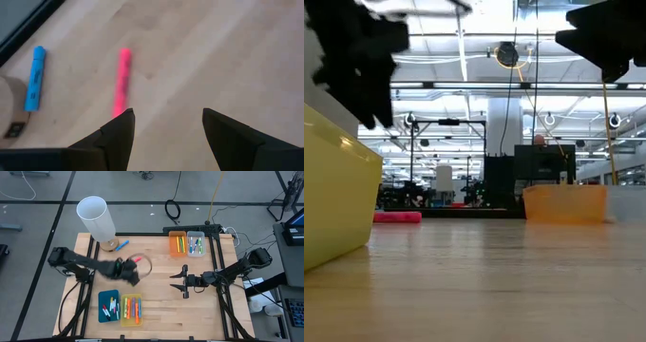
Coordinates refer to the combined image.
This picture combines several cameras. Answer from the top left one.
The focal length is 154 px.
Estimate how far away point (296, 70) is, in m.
0.230
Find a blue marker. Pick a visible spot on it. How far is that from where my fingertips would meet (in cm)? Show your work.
Where the fingertips would meet: pixel (167, 113), depth ≈ 11.0 cm
Blue marker: pixel (35, 78), depth ≈ 27.8 cm
Ahead = object depth - fingertip depth = 27.8 - 11.0 = 16.8 cm
Right of the fingertips ≈ -22.7 cm
Down from the fingertips ≈ -3.5 cm
Total distance = sqrt(ahead^2 + right^2 + down^2) = sqrt(16.8^2 + (-22.7)^2 + (-3.5)^2) = 28.5 cm
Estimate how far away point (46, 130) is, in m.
0.265
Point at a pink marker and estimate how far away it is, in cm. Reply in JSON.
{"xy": [121, 83], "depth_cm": 26.5}
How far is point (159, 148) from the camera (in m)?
0.234
